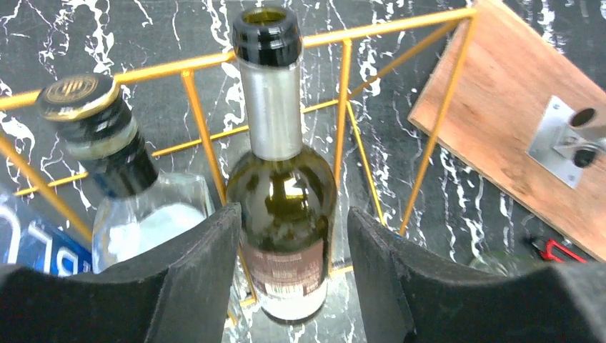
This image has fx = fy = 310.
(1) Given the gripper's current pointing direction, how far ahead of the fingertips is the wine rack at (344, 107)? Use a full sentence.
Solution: For the fingertips to be even with the wine rack at (344, 107), the arm must advance 7.1 cm.
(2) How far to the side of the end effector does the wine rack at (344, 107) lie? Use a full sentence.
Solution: Centering the tool tip on the wine rack at (344, 107) calls for a sideways translation of 3.1 cm to the right.
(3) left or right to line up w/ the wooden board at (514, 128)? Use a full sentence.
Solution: For alignment with the wooden board at (514, 128), the direction of travel is right.
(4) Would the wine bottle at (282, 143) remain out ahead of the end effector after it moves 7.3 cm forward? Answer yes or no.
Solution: No.
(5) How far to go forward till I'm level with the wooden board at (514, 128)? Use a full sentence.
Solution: The approach depth from the fingertips to the wooden board at (514, 128) is about 23.7 cm.
